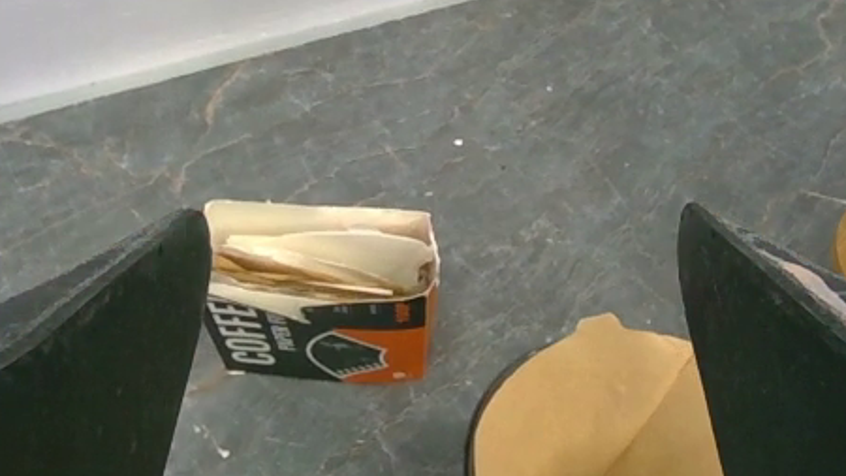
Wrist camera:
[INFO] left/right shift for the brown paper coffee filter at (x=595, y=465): right: 6.6 cm
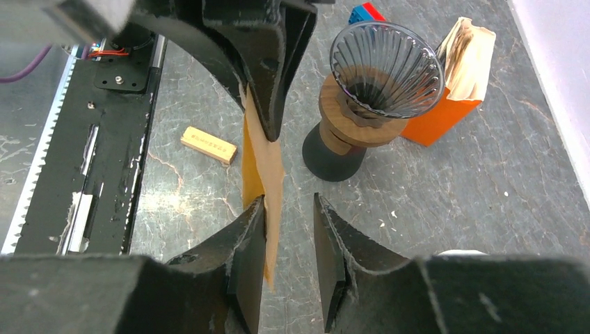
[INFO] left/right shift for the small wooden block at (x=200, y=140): left: 12.8 cm
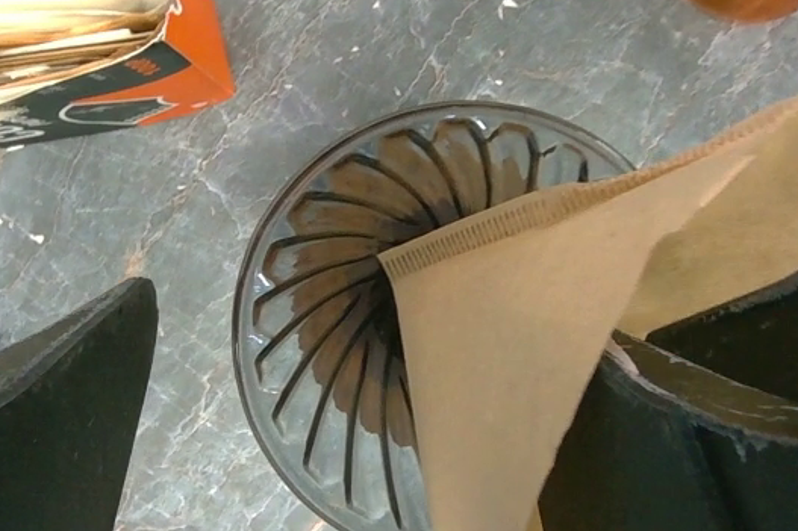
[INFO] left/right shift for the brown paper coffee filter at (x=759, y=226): right: 8.5 cm
